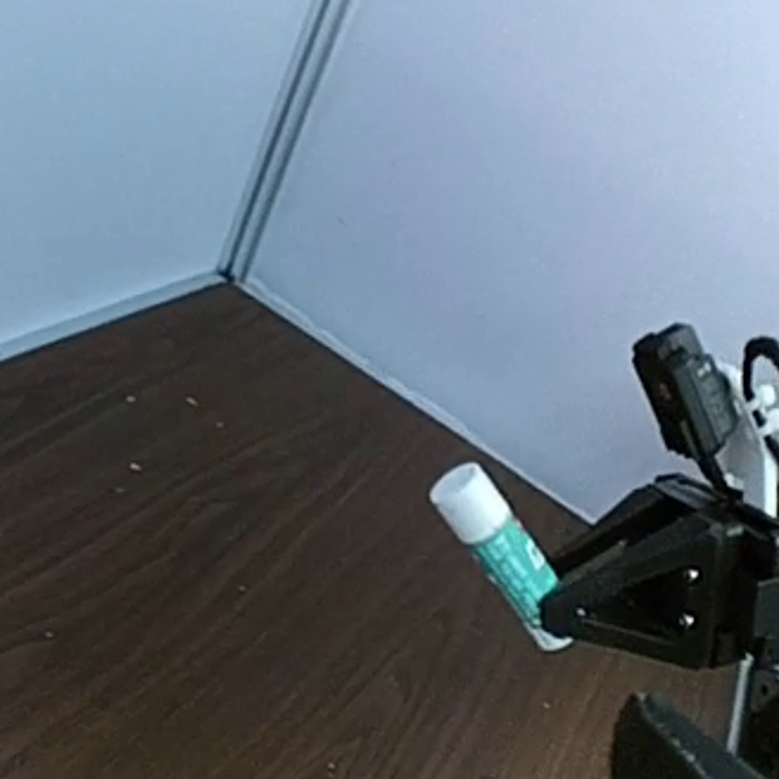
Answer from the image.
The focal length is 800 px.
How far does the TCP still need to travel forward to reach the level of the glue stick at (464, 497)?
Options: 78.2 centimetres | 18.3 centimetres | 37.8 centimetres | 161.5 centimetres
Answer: 18.3 centimetres
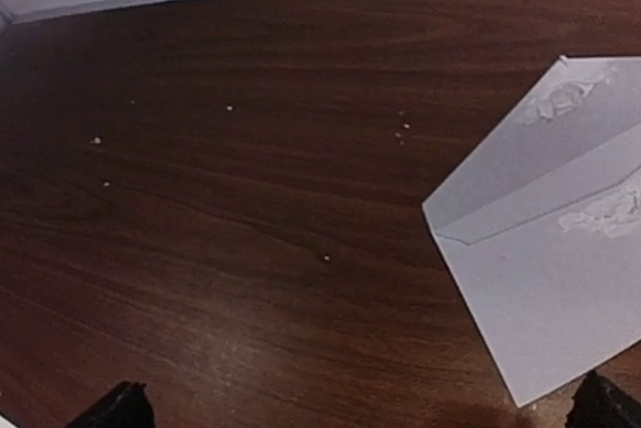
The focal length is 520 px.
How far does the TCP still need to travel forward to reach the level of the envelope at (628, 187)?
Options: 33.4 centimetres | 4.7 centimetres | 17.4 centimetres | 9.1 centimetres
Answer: 17.4 centimetres
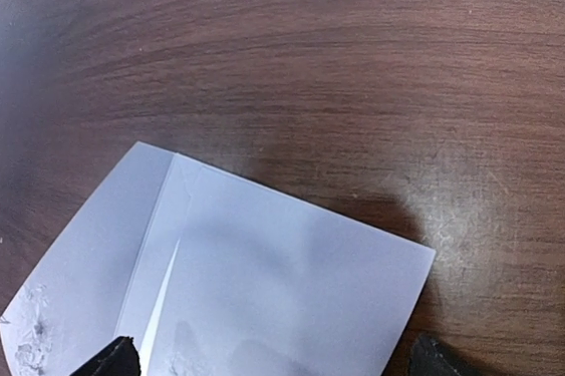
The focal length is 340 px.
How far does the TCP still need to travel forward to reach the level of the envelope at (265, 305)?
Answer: 2.7 centimetres
